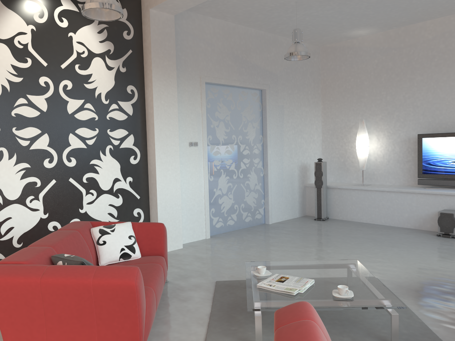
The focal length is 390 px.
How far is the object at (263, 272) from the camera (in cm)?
348.6
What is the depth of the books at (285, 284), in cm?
319.7
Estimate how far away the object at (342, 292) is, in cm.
294.6
